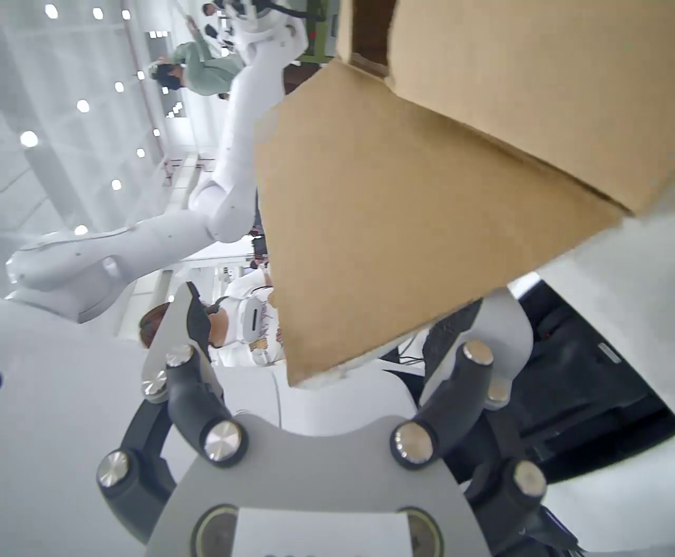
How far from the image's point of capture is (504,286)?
3.25 inches

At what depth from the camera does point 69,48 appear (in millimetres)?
3632

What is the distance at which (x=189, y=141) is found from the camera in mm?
6049

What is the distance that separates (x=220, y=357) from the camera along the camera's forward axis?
3.073ft

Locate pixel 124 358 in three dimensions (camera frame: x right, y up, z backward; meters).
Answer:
(-0.220, -0.098, -0.265)

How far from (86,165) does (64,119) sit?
78.0 cm

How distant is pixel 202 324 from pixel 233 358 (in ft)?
3.011

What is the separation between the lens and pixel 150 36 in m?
4.756

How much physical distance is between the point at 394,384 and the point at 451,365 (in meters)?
0.324

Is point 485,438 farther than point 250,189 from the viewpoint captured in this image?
No

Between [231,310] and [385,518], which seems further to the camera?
[231,310]

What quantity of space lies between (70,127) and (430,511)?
6264 millimetres

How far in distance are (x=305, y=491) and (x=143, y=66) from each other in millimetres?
7753

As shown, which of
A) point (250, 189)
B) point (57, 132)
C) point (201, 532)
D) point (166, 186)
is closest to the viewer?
point (201, 532)

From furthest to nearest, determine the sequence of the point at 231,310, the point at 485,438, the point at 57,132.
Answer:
the point at 57,132 > the point at 231,310 > the point at 485,438

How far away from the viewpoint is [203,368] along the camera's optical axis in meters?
0.080

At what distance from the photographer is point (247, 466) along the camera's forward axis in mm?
53

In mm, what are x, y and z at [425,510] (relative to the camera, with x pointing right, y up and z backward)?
(20, -49, -47)

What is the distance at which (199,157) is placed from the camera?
247.07 inches

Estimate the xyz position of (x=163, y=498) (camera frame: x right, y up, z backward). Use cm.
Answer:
(-4.0, -5.7, -5.8)

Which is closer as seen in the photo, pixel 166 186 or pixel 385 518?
pixel 385 518

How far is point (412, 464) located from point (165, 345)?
3.36 inches

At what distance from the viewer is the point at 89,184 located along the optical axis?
433.3 centimetres
